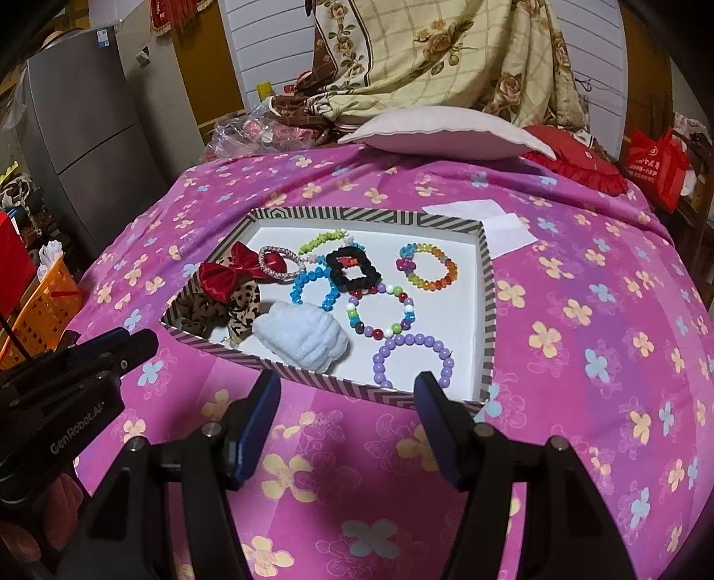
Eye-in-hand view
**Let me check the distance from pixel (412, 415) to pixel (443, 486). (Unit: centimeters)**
It comes to 6.4 centimeters.

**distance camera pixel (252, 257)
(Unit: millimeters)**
Around 329 millimeters.

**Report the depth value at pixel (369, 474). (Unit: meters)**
0.172 meters from the camera.

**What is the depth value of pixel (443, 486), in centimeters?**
Approximately 15.6 centimeters.

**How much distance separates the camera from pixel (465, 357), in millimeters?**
Maybe 222 millimeters.

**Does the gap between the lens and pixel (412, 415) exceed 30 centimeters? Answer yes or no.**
No

